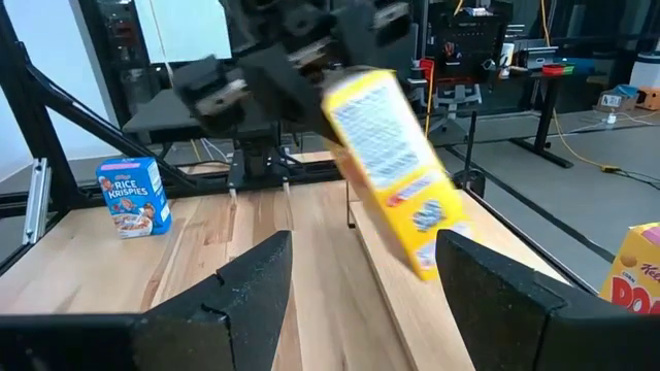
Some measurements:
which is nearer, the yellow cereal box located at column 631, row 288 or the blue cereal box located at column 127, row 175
the yellow cereal box
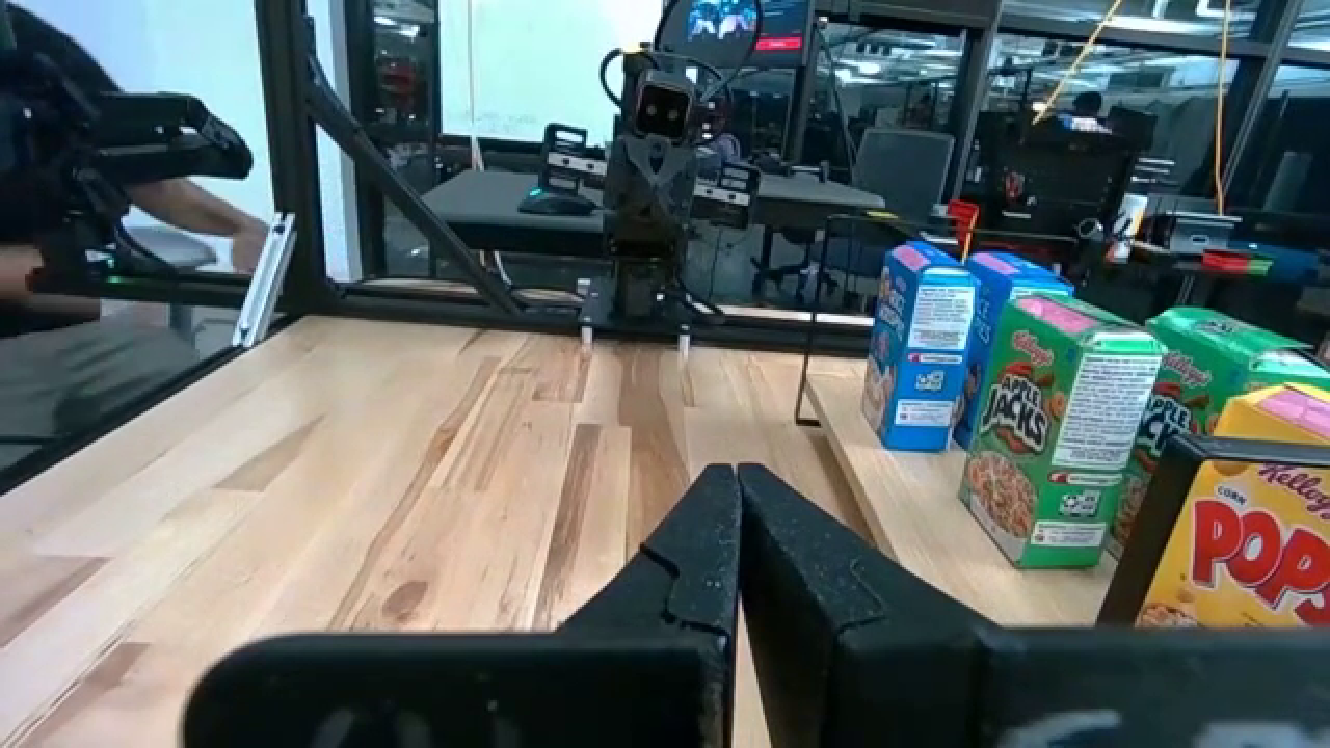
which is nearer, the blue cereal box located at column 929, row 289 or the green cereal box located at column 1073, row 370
the green cereal box
